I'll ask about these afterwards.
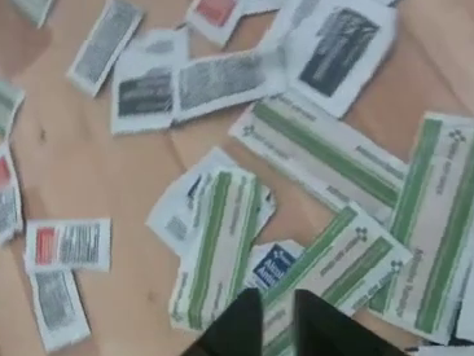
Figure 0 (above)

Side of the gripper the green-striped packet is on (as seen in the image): right
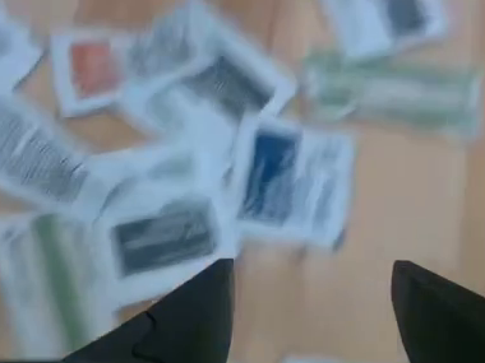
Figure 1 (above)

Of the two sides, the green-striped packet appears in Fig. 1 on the right.
